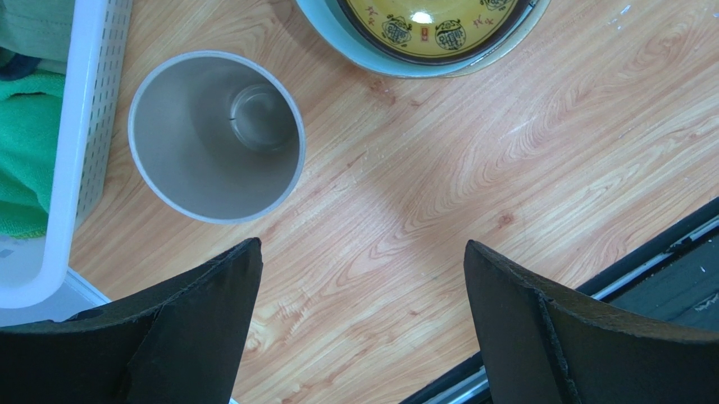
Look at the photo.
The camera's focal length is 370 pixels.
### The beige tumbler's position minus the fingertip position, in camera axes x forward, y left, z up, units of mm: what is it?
(129, 113, 77)

